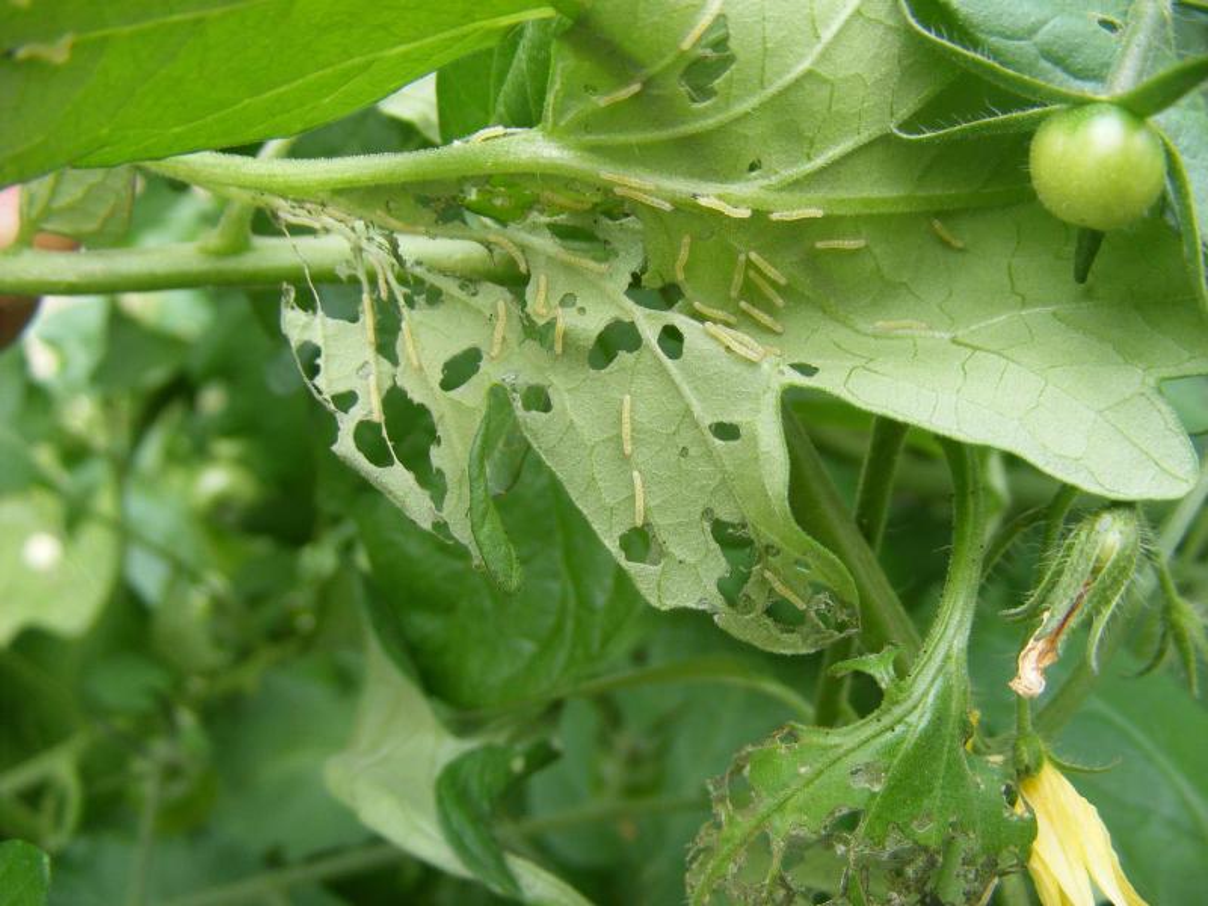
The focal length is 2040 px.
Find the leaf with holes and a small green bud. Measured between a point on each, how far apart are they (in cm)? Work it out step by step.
Leaf with holes: pixel (592, 426), depth ≈ 21.9 cm
Small green bud: pixel (1078, 591), depth ≈ 20.1 cm
Gap in the image plane ≈ 5.1 cm
Depth gap = 21.9 − 20.1 = 1.8 cm
Total distance = √(gap in the image plane² + depth gap²) = √(5.1² + 1.8²) = 5.4 cm
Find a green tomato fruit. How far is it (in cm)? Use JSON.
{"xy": [1097, 166], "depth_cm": 19.1}
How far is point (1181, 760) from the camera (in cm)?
26.3
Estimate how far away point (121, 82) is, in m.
0.20
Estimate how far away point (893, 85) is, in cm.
21.0
